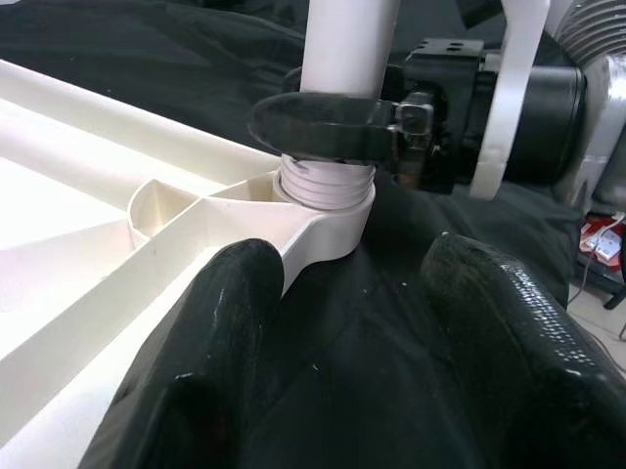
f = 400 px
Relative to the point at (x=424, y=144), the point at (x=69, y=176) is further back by 84mm.
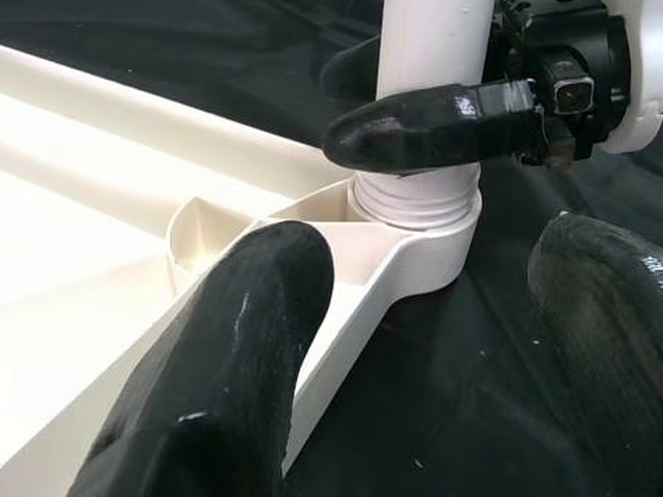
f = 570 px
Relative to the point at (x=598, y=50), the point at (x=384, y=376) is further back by 49mm.
